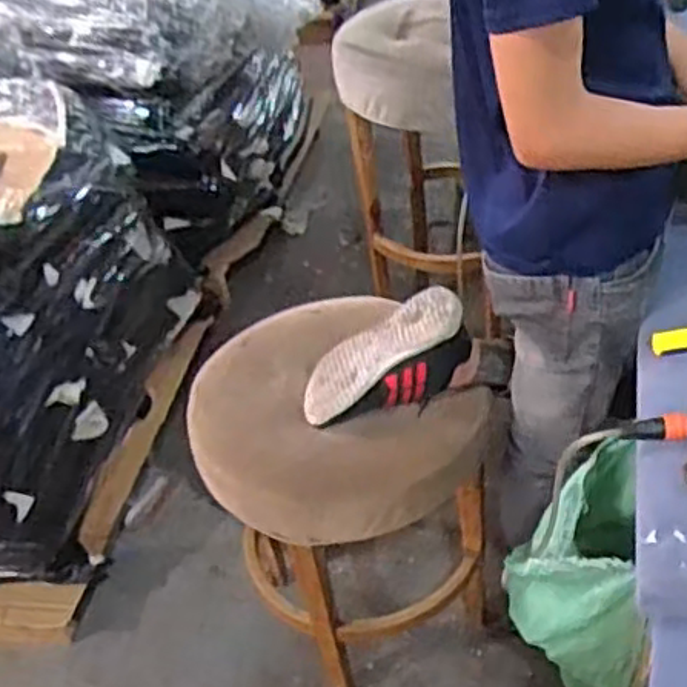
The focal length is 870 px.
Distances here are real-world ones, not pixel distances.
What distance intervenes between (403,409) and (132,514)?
935 millimetres

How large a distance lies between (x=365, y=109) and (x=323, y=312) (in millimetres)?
680

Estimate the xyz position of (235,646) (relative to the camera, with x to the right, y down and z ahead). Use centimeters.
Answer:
(-21.2, 59.4, 168.6)

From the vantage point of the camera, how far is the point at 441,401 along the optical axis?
1.282 m

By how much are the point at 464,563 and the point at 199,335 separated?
3.300 ft

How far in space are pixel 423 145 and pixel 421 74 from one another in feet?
1.315

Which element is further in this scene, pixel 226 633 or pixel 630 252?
pixel 226 633

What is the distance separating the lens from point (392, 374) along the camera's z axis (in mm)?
1237

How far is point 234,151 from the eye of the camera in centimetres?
250.2

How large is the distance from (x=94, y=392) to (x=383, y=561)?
698mm

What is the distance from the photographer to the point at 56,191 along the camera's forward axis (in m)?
1.839

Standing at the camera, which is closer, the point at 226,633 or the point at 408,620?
the point at 408,620

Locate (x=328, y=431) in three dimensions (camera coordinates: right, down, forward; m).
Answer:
(-0.020, 0.129, 1.278)

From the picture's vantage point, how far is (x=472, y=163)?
107.2 centimetres

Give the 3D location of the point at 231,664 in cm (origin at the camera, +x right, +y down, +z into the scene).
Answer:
(-21.9, 62.4, 166.5)

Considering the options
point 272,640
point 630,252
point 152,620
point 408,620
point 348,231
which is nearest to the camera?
point 630,252

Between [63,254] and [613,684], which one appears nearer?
[613,684]

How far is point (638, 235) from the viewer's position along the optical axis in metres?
0.992

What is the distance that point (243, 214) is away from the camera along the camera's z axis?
253.6 centimetres

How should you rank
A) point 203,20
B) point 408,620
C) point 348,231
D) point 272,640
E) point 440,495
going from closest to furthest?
point 440,495
point 408,620
point 272,640
point 203,20
point 348,231

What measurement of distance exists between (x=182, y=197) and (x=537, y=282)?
4.875 feet

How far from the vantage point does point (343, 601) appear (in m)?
1.849

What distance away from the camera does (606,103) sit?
2.914 ft
